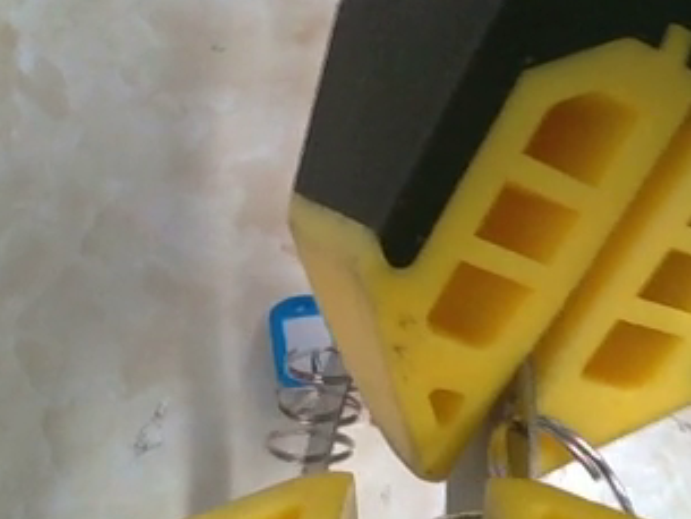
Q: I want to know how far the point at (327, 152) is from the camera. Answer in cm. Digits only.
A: 12
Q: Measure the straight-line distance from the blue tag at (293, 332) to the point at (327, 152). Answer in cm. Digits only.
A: 17
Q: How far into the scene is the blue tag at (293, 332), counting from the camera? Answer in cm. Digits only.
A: 28
